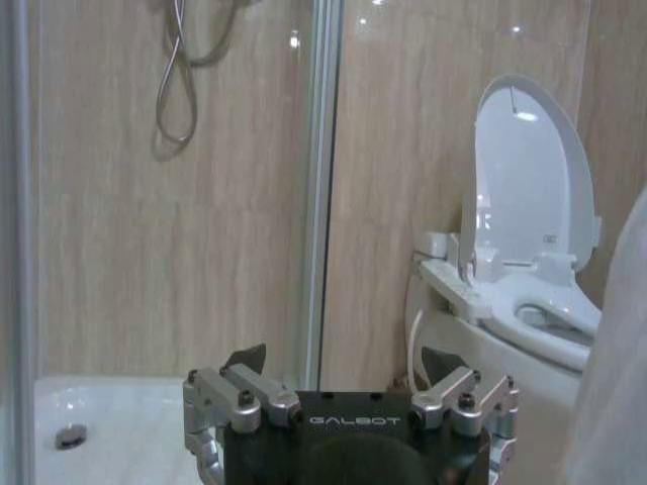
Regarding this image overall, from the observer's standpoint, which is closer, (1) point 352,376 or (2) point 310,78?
(2) point 310,78

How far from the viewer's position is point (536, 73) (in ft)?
4.293

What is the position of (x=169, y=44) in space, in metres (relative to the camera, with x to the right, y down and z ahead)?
(-0.506, -0.472, 1.029)

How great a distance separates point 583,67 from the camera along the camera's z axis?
4.423 ft

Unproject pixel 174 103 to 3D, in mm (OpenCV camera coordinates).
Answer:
(-494, -337, 1038)

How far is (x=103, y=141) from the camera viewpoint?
1.001m

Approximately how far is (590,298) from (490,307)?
0.757m

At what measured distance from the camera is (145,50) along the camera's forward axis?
1015 millimetres

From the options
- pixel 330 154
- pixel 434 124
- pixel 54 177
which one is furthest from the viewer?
pixel 434 124

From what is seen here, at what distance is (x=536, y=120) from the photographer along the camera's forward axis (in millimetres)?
1043

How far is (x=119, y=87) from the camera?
39.53 inches

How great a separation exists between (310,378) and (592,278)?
112.5 centimetres

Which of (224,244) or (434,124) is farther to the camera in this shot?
(434,124)

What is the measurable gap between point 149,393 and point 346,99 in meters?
0.962

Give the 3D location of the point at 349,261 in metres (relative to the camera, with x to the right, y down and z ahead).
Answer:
(0.066, 0.041, 1.178)

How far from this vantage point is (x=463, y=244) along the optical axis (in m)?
0.948

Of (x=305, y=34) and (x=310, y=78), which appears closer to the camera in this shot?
(x=310, y=78)

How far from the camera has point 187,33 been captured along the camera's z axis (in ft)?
3.409

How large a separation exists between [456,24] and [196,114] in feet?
3.161

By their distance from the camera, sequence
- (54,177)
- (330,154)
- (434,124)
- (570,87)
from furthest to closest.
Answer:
(570,87), (434,124), (54,177), (330,154)

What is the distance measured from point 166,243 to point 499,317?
0.977 meters

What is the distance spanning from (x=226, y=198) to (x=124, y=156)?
31.7 cm

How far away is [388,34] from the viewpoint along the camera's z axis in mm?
1179
